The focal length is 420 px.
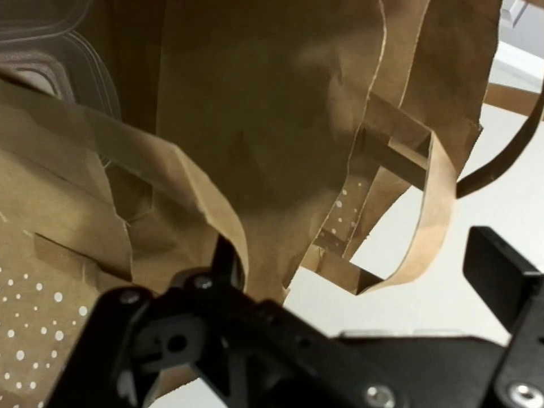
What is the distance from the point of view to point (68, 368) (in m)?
0.085

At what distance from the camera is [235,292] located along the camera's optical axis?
0.112 meters

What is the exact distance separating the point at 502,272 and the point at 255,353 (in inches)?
3.57

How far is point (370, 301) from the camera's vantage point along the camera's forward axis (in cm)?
63.8

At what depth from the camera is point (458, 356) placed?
0.292 ft

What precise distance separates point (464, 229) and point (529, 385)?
0.660 metres

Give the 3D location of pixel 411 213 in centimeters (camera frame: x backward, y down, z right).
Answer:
(-71.1, 1.6, 24.0)

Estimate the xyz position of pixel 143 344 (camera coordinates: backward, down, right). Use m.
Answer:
(-0.105, 0.035, -0.032)

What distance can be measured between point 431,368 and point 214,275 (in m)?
0.062

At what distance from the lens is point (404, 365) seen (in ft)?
0.284

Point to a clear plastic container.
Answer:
[44,63]

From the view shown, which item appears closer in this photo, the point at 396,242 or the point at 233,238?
the point at 233,238

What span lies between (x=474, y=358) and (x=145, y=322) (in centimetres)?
7.7

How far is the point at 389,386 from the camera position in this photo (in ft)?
0.231

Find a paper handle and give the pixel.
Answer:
[185,170]

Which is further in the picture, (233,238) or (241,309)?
(233,238)

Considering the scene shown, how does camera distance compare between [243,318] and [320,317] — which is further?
[320,317]

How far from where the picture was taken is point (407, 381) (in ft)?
0.269

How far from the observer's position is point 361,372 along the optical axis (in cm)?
7.4
